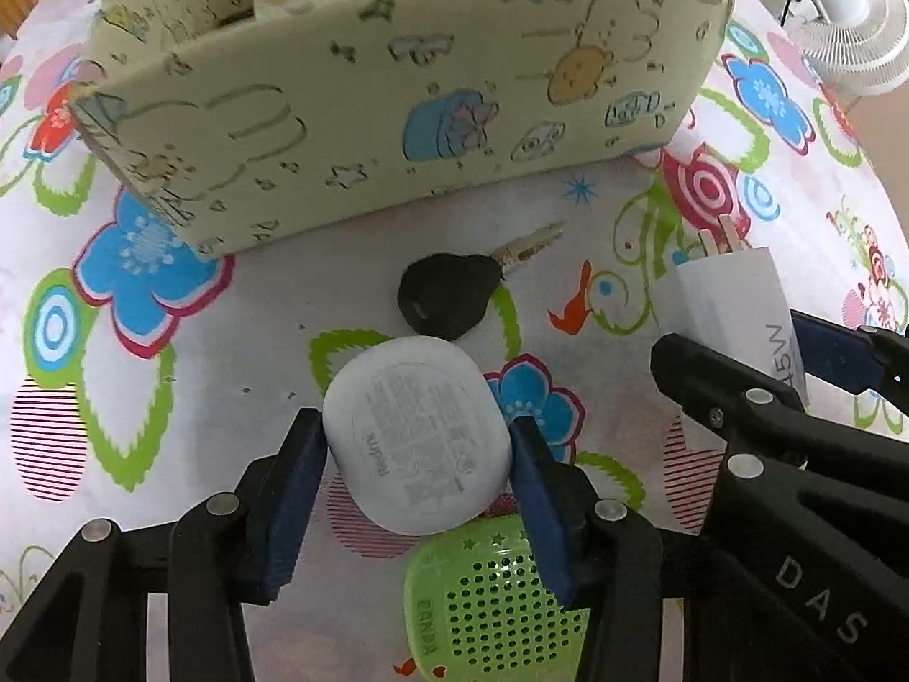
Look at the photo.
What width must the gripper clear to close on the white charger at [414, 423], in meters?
0.043 meters
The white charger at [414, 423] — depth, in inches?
4.2 inches
